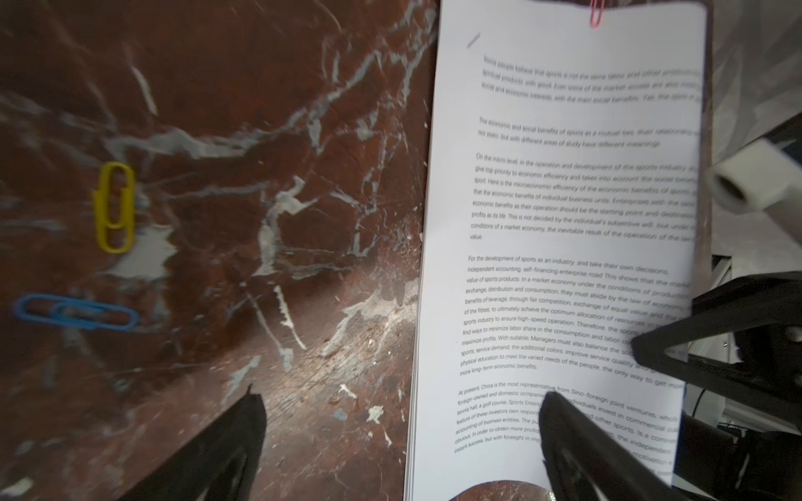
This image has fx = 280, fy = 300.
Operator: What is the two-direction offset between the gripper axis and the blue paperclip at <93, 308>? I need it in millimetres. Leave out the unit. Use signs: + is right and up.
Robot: -104, 28
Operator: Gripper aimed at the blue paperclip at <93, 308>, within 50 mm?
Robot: No.
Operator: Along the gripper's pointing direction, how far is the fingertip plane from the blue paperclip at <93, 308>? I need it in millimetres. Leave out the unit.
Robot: 14
